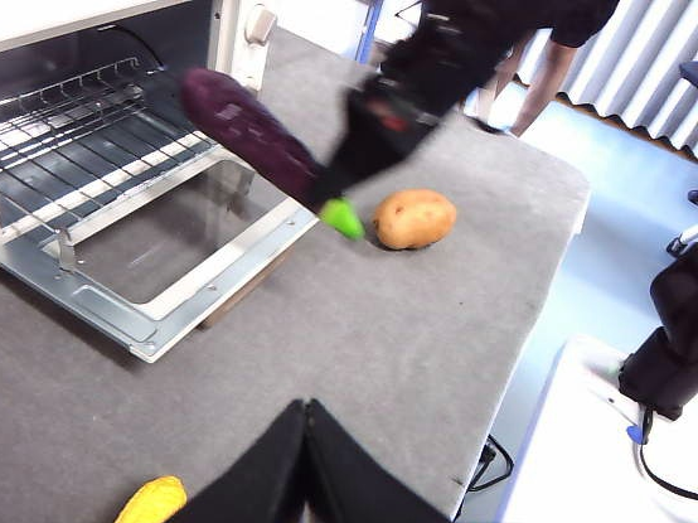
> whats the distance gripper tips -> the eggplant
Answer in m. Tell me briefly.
Straight-line range from the fingertips to the eggplant: 0.317 metres.
